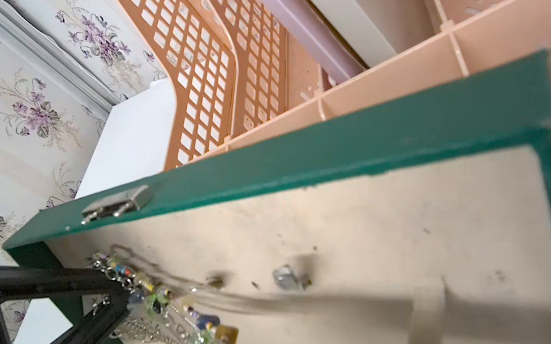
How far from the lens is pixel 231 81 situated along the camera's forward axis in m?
0.508

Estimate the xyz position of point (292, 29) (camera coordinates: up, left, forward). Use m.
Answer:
(0.081, -0.009, 0.244)

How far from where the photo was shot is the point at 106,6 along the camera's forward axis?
609 millimetres

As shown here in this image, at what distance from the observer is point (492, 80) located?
7.9cm

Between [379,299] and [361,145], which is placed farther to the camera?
[379,299]

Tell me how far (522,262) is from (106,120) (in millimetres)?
827

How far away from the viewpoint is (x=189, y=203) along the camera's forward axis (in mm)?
105

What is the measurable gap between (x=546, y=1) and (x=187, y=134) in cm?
27.9

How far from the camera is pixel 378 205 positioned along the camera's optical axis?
8.9 centimetres

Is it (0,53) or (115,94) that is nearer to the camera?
(0,53)

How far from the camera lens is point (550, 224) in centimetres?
7.7

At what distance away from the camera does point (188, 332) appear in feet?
0.554

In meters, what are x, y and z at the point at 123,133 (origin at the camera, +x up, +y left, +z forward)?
(0.065, 0.276, 0.654)

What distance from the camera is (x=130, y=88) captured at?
0.749 metres

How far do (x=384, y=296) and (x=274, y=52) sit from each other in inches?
15.06

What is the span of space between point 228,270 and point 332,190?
0.056 meters

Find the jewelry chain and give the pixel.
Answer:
[173, 319]

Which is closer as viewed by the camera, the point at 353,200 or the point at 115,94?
the point at 353,200
